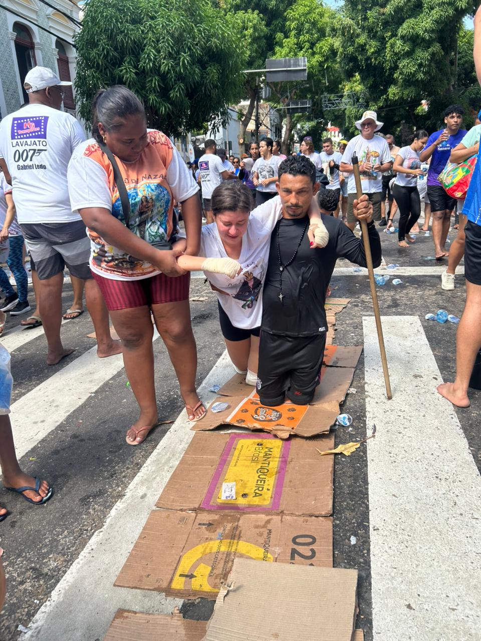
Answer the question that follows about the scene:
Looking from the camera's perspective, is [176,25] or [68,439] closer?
[68,439]

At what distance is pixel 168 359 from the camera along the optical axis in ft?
13.8

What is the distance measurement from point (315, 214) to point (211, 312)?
8.84 feet

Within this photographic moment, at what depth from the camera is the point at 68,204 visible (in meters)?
4.07

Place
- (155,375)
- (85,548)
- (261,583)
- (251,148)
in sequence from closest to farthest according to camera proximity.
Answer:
(261,583) < (85,548) < (155,375) < (251,148)

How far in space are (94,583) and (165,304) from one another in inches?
56.1

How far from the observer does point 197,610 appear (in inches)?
70.7

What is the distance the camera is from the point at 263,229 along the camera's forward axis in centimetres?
300

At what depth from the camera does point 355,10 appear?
23203 mm

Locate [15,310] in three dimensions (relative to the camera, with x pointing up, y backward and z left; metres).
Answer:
(0.12, -6.10, 2.76)

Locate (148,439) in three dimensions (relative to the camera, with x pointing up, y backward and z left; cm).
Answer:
(-72, -301, 55)

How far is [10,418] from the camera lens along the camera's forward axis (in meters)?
3.47

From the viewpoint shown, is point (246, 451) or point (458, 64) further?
point (458, 64)

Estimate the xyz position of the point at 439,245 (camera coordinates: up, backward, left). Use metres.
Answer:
(1.05, -6.91, -2.76)

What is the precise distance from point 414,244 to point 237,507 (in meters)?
7.11

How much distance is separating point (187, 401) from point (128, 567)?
49.7 inches

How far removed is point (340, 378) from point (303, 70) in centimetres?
1885

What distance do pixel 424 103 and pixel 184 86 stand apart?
898cm

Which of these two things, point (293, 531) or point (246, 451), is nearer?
point (293, 531)

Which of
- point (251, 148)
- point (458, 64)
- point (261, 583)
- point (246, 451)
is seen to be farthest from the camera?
point (458, 64)

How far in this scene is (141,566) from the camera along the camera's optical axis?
200 cm

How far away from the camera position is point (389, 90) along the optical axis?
74.5ft

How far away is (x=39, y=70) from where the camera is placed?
389 cm
